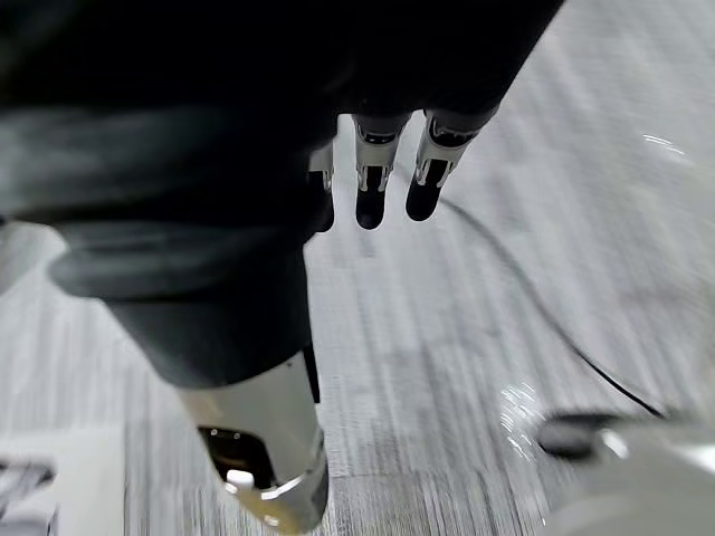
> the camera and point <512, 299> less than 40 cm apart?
no
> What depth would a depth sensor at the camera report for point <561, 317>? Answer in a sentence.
The camera sees point <561, 317> at a depth of 55.1 cm.
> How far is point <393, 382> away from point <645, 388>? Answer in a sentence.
Measured in 3D, the distance from point <393, 382> to point <645, 388> is 37.6 cm.
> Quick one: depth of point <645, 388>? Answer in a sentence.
Point <645, 388> lies at roughly 50.0 cm from the camera.
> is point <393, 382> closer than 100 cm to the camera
yes
